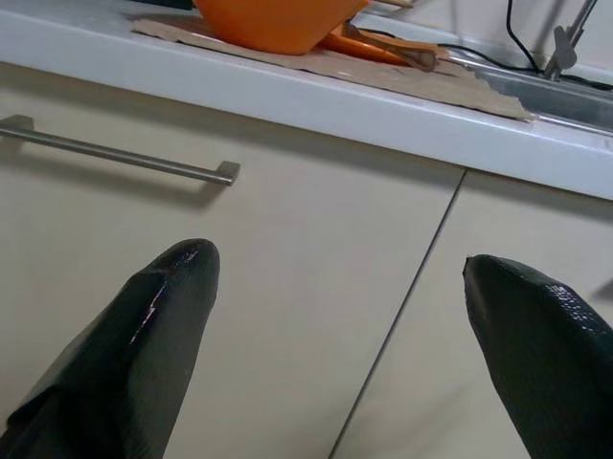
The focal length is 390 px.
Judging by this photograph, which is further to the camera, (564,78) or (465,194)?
(564,78)

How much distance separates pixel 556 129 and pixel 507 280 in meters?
0.296

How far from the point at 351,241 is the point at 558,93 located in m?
0.605

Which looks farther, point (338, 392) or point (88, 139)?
point (338, 392)

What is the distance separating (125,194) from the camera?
1.155ft

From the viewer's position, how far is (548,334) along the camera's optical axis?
6.9 cm

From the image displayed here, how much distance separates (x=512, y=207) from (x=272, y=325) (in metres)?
0.272

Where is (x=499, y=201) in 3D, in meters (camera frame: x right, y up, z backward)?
(0.160, 0.024, -0.328)

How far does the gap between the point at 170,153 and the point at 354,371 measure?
1.070ft

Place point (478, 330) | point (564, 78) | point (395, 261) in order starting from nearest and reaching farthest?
point (478, 330), point (395, 261), point (564, 78)

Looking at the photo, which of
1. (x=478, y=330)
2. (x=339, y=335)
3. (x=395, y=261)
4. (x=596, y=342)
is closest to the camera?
(x=596, y=342)

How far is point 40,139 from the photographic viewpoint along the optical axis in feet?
0.990

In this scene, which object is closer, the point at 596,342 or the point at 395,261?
the point at 596,342

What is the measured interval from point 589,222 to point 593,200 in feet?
0.078

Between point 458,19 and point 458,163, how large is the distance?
0.614 metres

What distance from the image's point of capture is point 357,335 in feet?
1.425

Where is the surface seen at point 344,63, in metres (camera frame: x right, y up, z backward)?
(0.031, 0.156, -0.364)

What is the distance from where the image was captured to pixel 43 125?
31.9 centimetres

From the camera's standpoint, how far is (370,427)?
534 millimetres

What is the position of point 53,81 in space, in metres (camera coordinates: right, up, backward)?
(-0.200, 0.115, -0.298)

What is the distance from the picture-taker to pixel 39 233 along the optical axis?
1.282 ft

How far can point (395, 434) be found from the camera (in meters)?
0.539

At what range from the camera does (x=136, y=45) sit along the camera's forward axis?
0.275 meters
